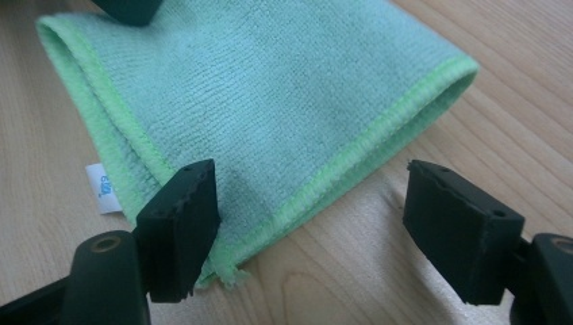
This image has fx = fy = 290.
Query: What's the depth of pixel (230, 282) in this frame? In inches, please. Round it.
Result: 4 in.
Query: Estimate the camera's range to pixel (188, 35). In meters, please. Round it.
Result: 0.12 m.
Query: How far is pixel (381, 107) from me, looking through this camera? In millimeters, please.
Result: 84 mm.
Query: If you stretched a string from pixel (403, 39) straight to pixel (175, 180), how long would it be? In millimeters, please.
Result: 76 mm.
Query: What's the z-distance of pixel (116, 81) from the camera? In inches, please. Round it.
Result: 4 in.
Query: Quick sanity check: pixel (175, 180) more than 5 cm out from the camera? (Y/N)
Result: Y.
